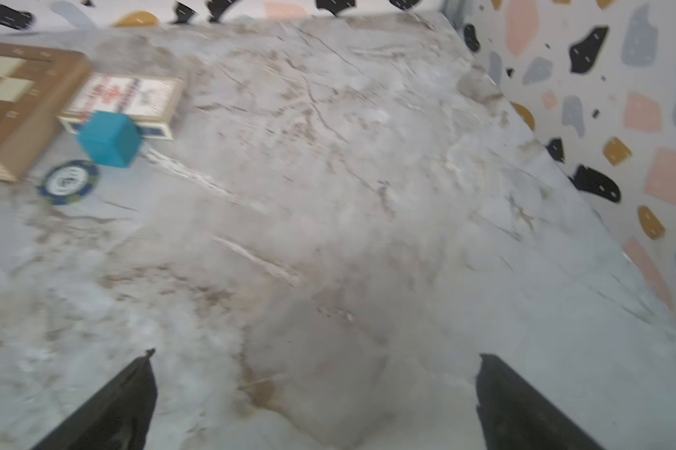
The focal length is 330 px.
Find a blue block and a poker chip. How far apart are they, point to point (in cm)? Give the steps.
Blue block: pixel (108, 136), depth ~ 24.4 cm
Poker chip: pixel (70, 180), depth ~ 25.1 cm
Gap in the image plane ~ 4.6 cm
Depth gap = 25.1 - 24.4 = 0.7 cm
Total distance = sqrt(gap in the image plane**2 + depth gap**2) = sqrt(4.6**2 + 0.7**2) = 4.7 cm
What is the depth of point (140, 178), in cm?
25.9
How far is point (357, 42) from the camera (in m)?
0.390
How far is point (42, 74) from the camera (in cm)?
27.6
